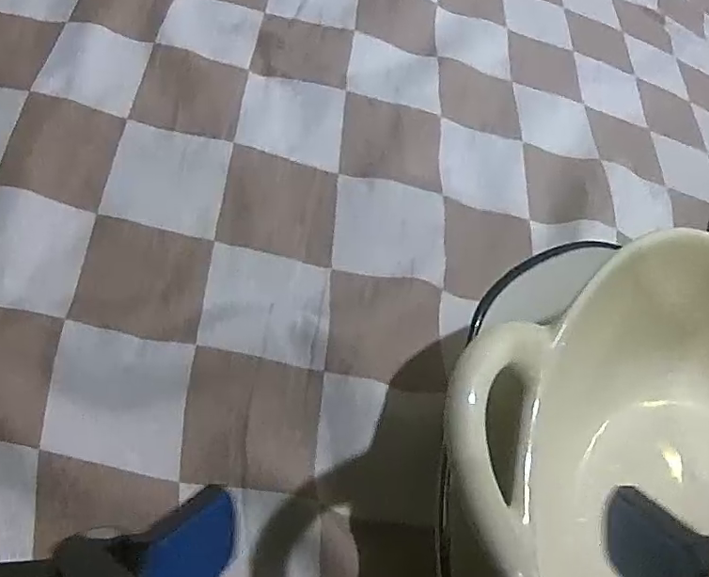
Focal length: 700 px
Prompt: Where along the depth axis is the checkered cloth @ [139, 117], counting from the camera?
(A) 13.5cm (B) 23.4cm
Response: B

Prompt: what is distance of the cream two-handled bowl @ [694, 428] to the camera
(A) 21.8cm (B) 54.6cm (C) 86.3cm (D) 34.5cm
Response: A

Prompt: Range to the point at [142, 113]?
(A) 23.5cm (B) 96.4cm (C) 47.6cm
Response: A

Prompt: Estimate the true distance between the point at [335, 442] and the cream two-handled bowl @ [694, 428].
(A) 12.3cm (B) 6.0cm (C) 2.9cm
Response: A

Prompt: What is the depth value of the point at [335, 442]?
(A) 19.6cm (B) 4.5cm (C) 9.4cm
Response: A

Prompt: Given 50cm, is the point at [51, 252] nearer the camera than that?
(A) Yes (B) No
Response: A

